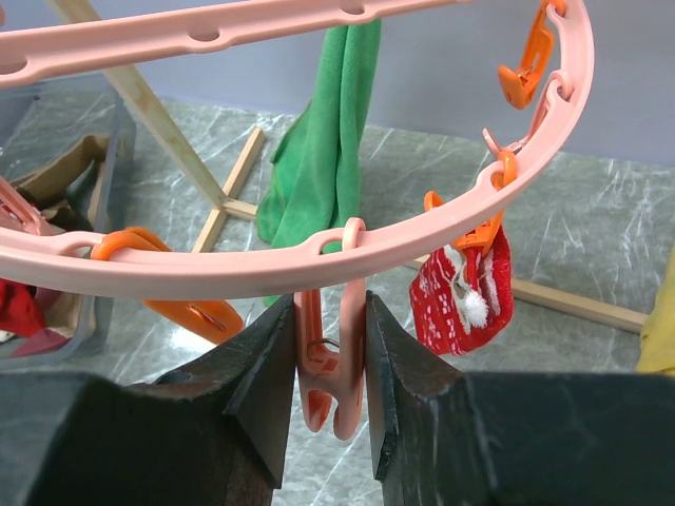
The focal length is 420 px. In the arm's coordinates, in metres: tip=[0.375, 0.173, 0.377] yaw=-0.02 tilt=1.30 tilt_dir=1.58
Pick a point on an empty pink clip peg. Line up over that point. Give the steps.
Empty pink clip peg: at (335, 369)
Spot straight below the gripper: (330, 301)
Gap right in the picture ~ 0.002 m
Gap up in the picture ~ -0.024 m
Picture right, in the arm's axes = (cos(yaw), sin(yaw)) = (cos(-0.02), sin(-0.02)) = (1.000, -0.020)
Picture up, in the arm's axes = (-sin(yaw), cos(yaw)) = (0.020, 1.000)
Move = gap right * picture right + gap up * picture up = 0.002 * (1.000, -0.020) + (-0.024) * (0.020, 1.000) = (0.002, -0.024) m
Target = tip + move = (0.375, 0.173) + (0.002, -0.024) = (0.377, 0.149) m
Length of the move = sqrt(0.002**2 + (-0.024)**2) = 0.024 m
Lined up before moving (within 0.02 m)? 0.024 >= 0.02, so no
